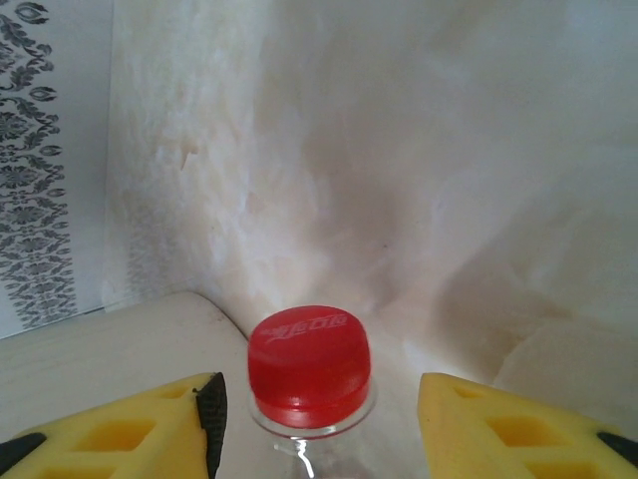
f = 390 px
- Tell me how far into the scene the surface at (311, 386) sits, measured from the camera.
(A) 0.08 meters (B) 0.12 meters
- A
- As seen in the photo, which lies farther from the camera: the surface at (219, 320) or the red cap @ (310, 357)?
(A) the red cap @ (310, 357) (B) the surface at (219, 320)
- B
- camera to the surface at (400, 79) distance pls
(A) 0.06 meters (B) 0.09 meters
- B
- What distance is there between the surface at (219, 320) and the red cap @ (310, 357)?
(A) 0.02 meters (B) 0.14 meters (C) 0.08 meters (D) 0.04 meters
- B
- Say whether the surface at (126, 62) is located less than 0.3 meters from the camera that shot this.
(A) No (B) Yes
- B
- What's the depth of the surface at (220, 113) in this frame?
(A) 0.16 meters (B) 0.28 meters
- A
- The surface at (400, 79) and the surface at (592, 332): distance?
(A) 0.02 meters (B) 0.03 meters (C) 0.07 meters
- C
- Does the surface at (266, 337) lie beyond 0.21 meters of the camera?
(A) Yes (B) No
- B
